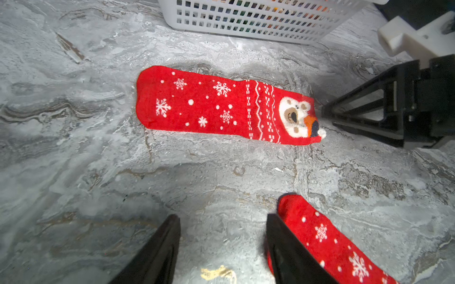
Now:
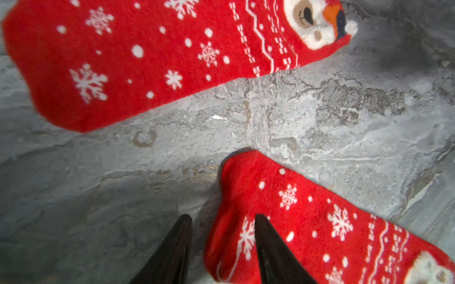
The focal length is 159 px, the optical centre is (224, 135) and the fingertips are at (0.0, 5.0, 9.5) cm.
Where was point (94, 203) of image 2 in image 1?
[210, 200]
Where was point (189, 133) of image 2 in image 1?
[262, 174]
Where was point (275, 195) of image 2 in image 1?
[312, 229]
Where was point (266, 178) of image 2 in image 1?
[306, 215]
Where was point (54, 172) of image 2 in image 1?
[195, 176]
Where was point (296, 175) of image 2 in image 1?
[326, 219]
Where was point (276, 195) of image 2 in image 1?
[313, 229]
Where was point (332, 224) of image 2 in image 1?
[352, 265]
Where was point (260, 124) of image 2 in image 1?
[302, 180]
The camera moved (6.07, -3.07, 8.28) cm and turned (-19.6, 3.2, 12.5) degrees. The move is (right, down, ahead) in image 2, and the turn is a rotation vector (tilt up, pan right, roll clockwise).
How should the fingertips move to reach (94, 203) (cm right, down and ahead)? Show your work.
Same point in image 1: (210, 200)
Lens distortion: small
Without the rotation = (210, 200) rotated by (19.6, -3.2, -12.5) degrees = (210, 145)
Disparity in x = 210 - 94 = 116 px
Pixels from centre = 210 - 224 = -14 px
Depth = (focal length * move right - pixels from centre * move ahead) / disparity = (159 * 6.07 - (-14) * 8.28) / 116 = (965.13 - (-115.92)) / 116 = 1081.05 / 116 = 9.3 cm
Right of the camera ≈ -7.6 cm
Down from the camera ≈ 3.8 cm
From the fingertips = (right, down, depth) - fingertips = (-7.6, 3.8, 9.3) - (0.0, 5.0, 9.5) = (-7.6, -1.2, -0.2) cm
If I closed now, would that point be between the fingertips? no
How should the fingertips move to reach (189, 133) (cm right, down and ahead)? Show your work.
Same point in image 1: (262, 174)
Lens distortion: small
Without the rotation = (262, 174) rotated by (19.6, -3.2, -12.5) degrees = (254, 111)
Disparity in x = 254 - 189 = 65 px
Pixels from centre = 254 - 224 = 30 px
Depth = (focal length * move right - pixels from centre * move ahead) / disparity = (159 * 6.07 - 30 * 8.28) / 65 = (965.13 - 248.4) / 65 = 716.73 / 65 = 11.0 cm
Right of the camera = (x - centre x) * depth / focal length = (189 - 224) * 11.0 / 159 = -2.4 cm
Down from the camera = (y - centre y) * depth / focal length = (133 - 135) * 11.0 / 159 = -0.1 cm
From the fingertips = (right, down, depth) - fingertips = (-2.4, -0.1, 11.0) - (0.0, 5.0, 9.5) = (-2.4, -5.1, 1.5) cm
If I closed now, would that point be between the fingertips? no
